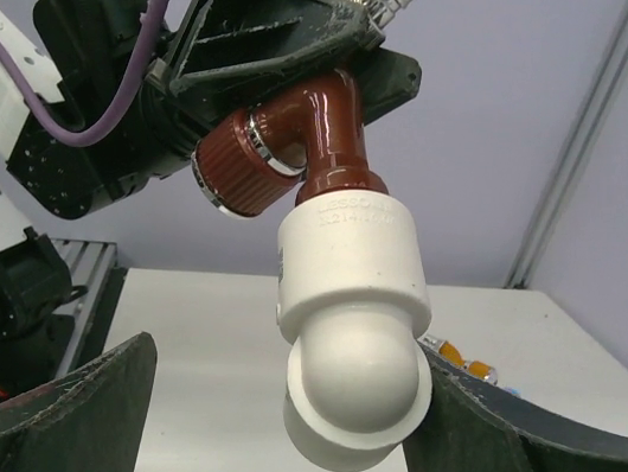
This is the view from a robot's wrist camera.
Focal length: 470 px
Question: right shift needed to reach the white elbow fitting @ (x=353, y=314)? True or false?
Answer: True.

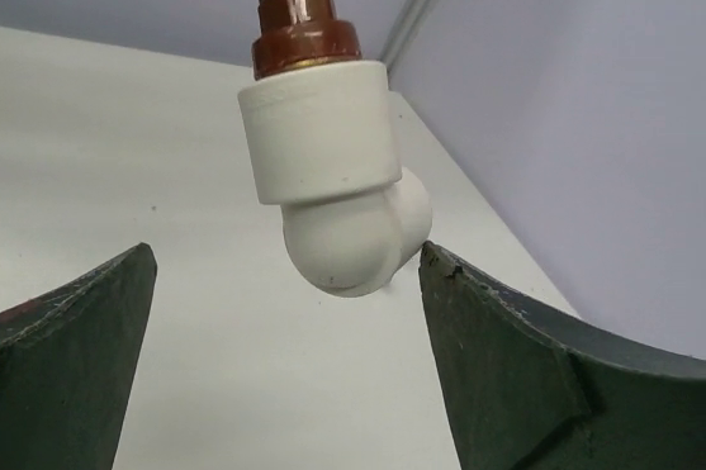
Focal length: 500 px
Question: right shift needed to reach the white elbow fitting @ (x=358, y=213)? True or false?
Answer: True.

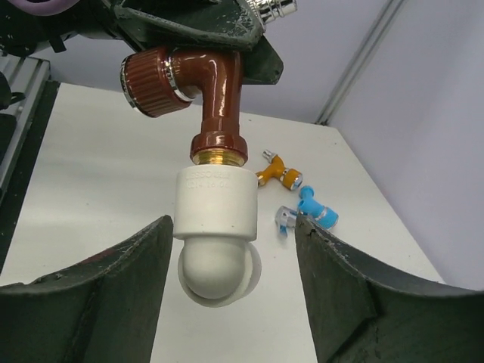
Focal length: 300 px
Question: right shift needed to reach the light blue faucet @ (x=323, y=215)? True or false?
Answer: True.

